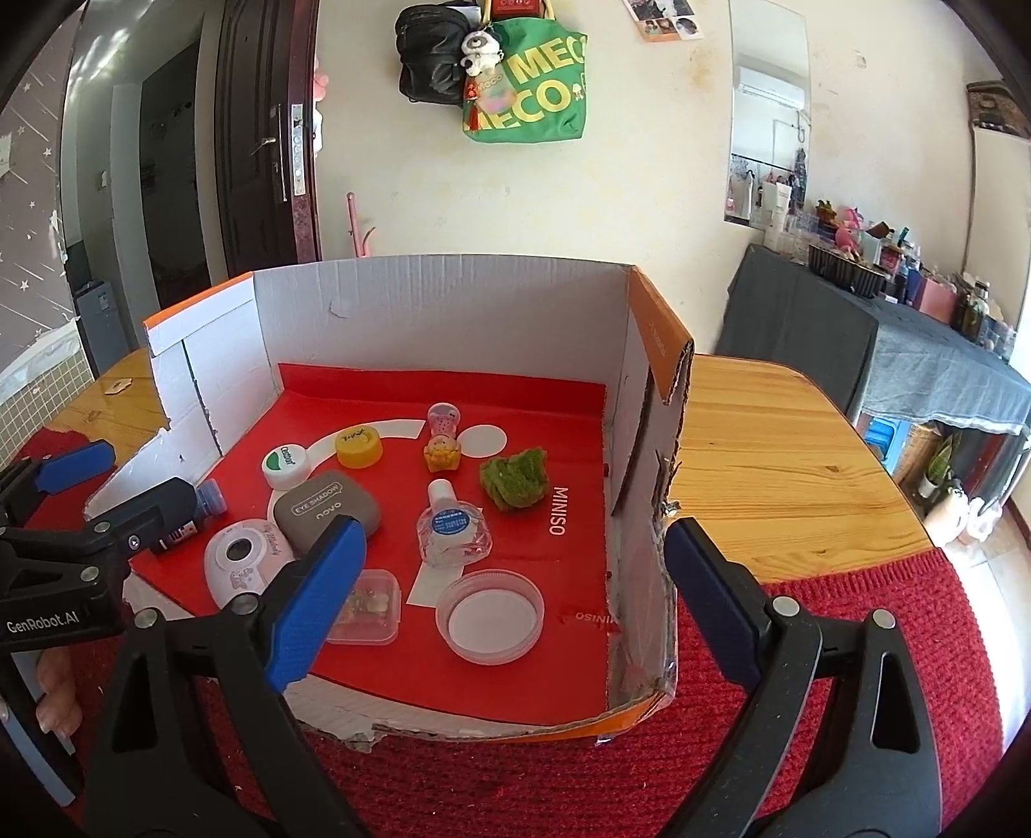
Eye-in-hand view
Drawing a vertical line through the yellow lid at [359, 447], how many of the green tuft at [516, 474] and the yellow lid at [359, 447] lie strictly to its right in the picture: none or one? one
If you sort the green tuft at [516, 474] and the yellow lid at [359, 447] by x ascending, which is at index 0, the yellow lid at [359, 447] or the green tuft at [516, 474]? the yellow lid
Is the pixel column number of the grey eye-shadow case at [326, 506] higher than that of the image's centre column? no
